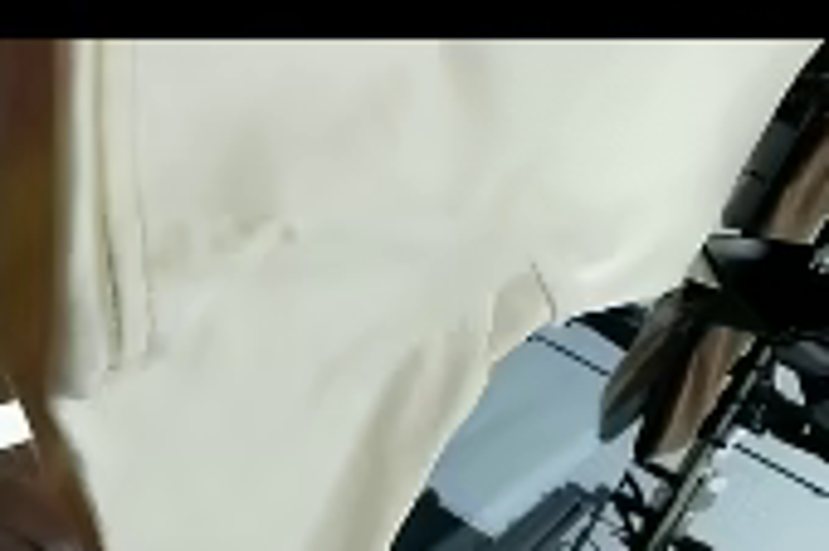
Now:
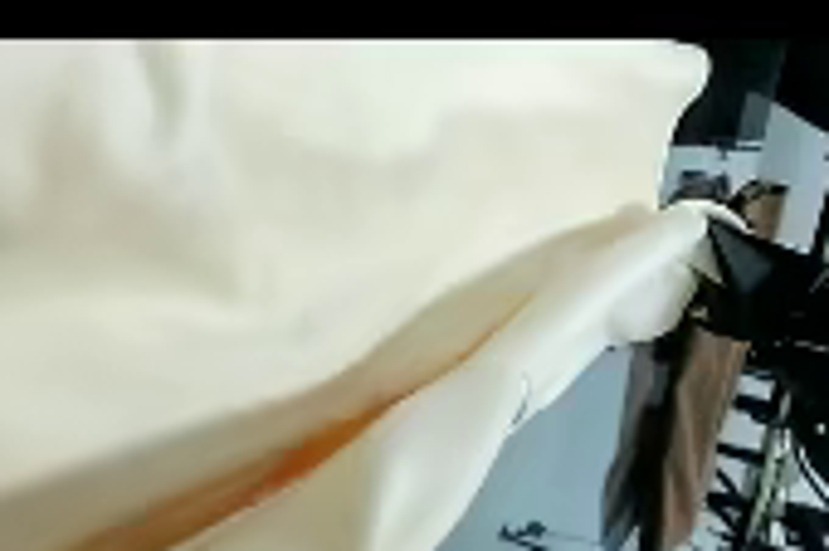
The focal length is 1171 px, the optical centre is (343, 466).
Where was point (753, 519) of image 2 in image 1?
[658, 531]
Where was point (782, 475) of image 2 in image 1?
[694, 499]
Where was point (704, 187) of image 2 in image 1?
[827, 68]
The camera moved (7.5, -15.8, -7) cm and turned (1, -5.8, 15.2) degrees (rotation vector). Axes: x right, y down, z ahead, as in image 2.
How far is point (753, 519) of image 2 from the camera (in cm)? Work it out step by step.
In image 1: (658, 531)
Lens distortion: small
Corrected for the turn = (658, 531) rotated by (-1, 5.8, -15.2) degrees = (797, 450)
Parallax in y = 450 - 519 = -69 px
Pixels from centre = 450 - 466 = -16 px
Depth = (focal length * move down - pixels from centre * move ahead) / parallax = (1171 * (-15.8) - (-16) * (-7)) / (-69) = (-18501.8 - 112) / (-69) = -18613.8 / (-69) = 269.8 cm
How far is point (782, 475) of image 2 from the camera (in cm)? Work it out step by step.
In image 1: (694, 499)
Lens distortion: small
Corrected for the turn = (694, 499) rotated by (-1, 5.8, -15.2) degrees = (825, 408)
Parallax in y = 408 - 475 = -67 px
Pixels from centre = 408 - 466 = -58 px
Depth = (focal length * move down - pixels from centre * move ahead) / parallax = (1171 * (-15.8) - (-58) * (-7)) / (-67) = (-18501.8 - 406) / (-67) = -18907.8 / (-67) = 282.2 cm
